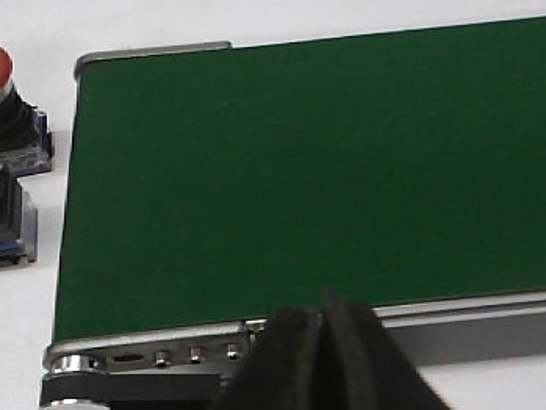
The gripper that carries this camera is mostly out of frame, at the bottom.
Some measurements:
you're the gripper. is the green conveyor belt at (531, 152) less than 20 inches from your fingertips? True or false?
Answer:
true
